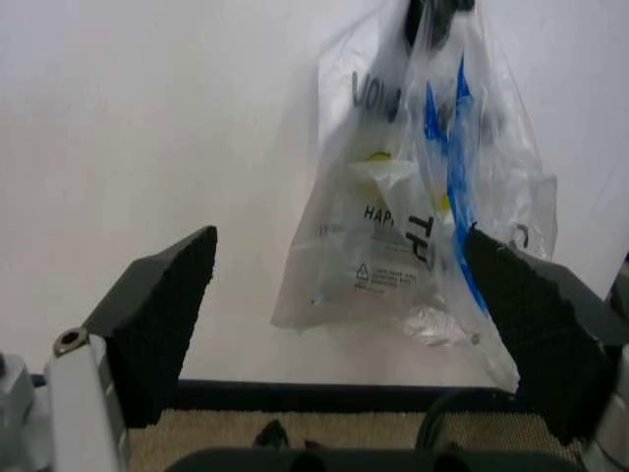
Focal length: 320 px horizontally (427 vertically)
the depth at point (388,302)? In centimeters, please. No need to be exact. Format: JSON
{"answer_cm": 52}

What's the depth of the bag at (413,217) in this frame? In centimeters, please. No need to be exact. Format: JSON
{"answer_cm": 38}

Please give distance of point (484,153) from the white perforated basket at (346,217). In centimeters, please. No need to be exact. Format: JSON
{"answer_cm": null}

